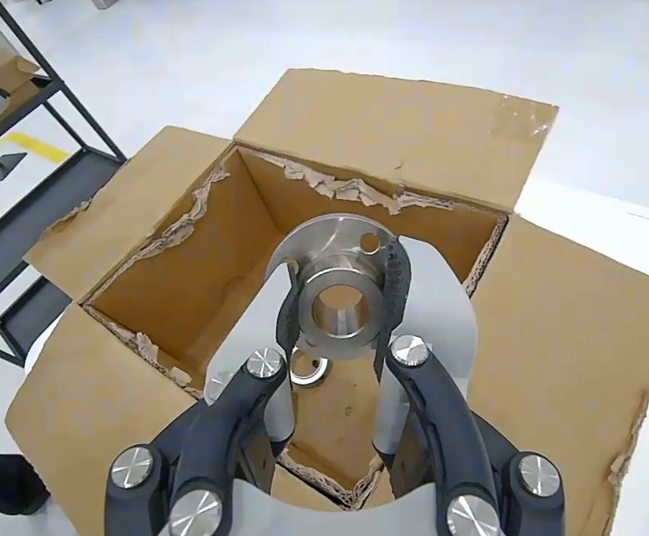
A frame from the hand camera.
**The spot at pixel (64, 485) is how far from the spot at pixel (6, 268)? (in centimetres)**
About 123.4 centimetres.

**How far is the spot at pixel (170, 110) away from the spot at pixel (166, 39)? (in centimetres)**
Around 116.4 centimetres.

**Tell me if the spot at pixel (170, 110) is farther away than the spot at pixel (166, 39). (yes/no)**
no

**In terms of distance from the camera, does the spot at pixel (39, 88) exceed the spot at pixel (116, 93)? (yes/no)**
no

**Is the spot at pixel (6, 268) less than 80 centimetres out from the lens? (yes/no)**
no

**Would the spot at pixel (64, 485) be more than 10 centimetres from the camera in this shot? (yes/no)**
yes

